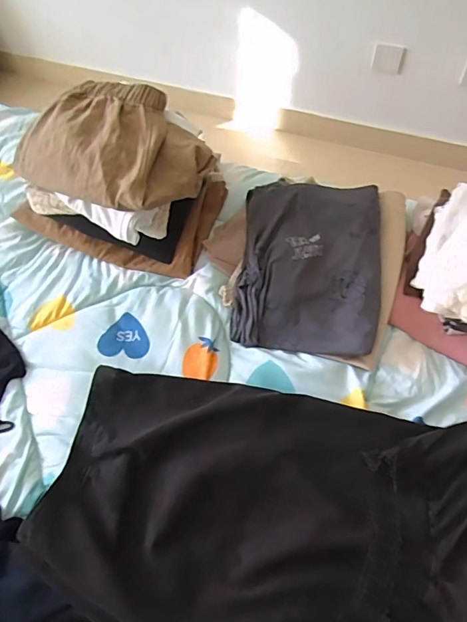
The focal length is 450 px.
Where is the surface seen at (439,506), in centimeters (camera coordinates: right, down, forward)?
(27.0, 25.7, 58.8)

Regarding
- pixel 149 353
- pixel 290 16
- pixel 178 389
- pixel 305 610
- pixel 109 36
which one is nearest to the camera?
pixel 305 610

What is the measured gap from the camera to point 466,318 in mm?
676

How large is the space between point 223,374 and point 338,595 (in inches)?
13.57

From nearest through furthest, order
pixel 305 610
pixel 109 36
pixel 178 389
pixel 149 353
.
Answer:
1. pixel 305 610
2. pixel 178 389
3. pixel 149 353
4. pixel 109 36

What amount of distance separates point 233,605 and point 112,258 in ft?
1.99

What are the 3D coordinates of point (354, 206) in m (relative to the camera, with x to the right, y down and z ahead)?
(0.207, -0.178, 0.765)

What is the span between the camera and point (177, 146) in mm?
763

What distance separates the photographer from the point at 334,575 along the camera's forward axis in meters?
0.58

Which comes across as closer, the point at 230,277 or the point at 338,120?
the point at 230,277

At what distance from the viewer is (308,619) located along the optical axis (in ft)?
1.84

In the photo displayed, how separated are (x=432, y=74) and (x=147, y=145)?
3.438 ft

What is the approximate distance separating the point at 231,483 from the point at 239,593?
0.443 ft

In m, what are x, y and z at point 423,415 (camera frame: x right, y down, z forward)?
(0.287, 0.159, 0.680)

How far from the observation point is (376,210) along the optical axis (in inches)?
30.19

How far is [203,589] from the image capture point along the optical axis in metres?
0.59

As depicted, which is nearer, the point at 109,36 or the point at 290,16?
the point at 290,16

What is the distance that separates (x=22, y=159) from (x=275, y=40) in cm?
109.5

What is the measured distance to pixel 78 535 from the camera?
0.61m

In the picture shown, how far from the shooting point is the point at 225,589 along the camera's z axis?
587 millimetres

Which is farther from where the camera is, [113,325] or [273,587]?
[113,325]

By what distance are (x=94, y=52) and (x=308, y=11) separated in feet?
2.64

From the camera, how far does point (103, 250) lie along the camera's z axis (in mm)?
864
